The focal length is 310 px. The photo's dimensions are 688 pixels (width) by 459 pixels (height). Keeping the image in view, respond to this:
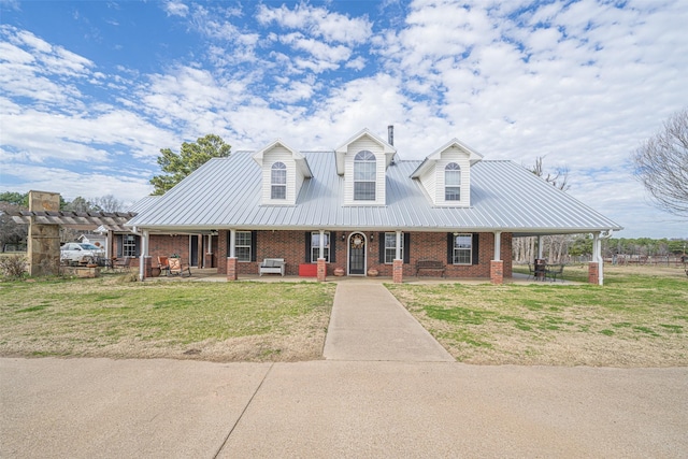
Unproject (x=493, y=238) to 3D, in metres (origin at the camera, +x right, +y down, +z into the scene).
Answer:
(7.85, 0.45, 16.41)

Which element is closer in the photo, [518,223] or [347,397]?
[347,397]

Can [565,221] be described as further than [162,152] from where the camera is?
No

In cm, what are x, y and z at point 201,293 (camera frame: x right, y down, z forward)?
(-485, 220, 1067)

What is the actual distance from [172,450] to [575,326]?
26.1ft

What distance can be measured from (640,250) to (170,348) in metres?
60.3

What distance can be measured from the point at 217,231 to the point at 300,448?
55.4 feet

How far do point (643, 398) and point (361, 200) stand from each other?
42.1 feet

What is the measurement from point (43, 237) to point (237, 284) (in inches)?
405

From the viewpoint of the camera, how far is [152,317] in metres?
7.34

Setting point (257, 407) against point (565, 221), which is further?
point (565, 221)

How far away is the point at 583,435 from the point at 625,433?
1.47ft

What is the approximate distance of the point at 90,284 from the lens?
12.8 metres

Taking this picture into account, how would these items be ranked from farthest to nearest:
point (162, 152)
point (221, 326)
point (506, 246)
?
point (162, 152) > point (506, 246) > point (221, 326)

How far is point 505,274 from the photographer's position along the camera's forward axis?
55.0ft

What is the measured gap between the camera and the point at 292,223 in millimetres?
14219

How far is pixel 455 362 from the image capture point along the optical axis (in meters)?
4.86

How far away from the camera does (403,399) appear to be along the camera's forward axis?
3746 mm

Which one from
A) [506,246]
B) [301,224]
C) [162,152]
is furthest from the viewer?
[162,152]

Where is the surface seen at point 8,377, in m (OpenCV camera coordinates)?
(-4.49, 1.98, 4.19)

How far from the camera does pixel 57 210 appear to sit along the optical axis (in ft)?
51.5

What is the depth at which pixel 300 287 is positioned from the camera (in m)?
12.4

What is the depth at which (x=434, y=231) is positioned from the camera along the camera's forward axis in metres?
15.5
